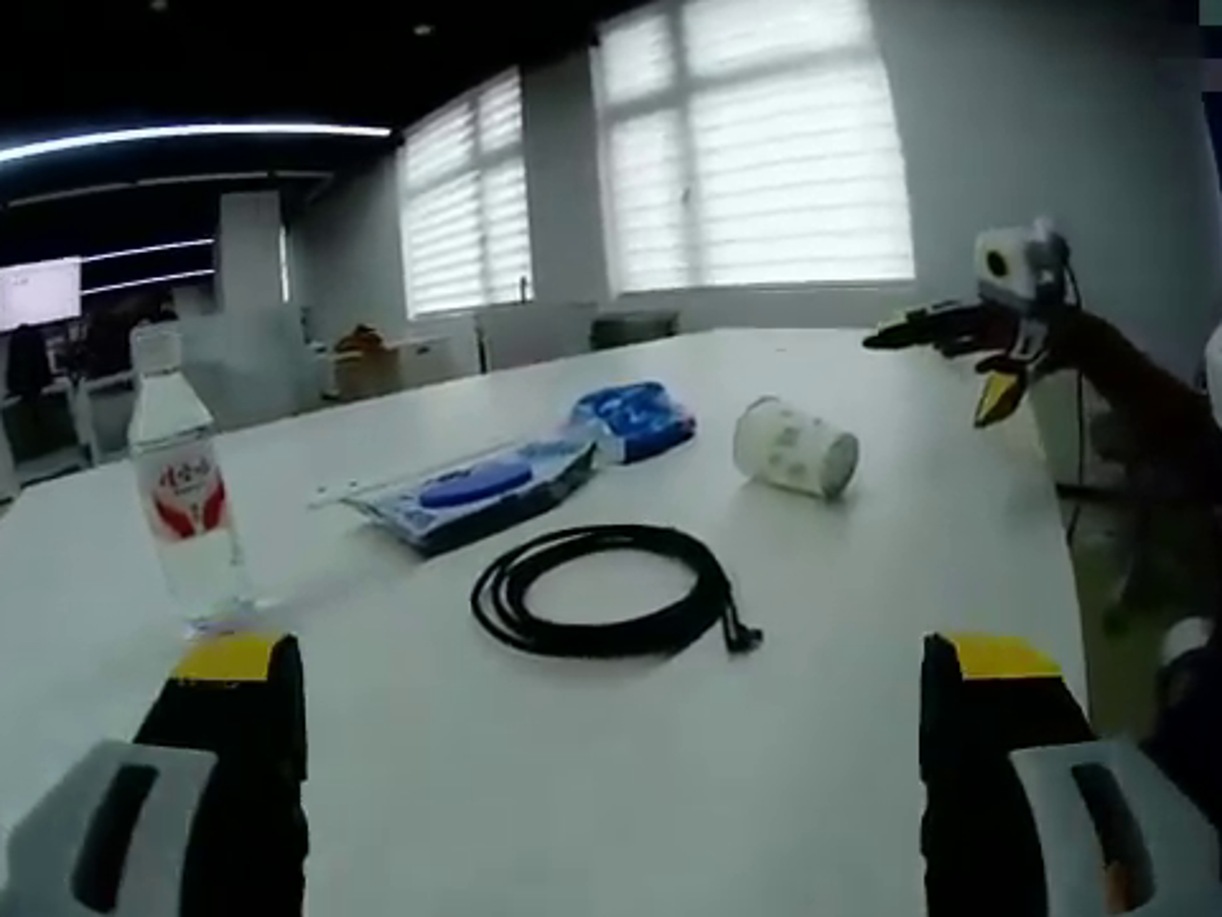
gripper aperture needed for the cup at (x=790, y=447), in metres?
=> Roughly 0.059 m.
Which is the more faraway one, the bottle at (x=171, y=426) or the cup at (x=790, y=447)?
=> That's the cup.
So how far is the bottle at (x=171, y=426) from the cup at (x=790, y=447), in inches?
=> It comes to 16.0 in.
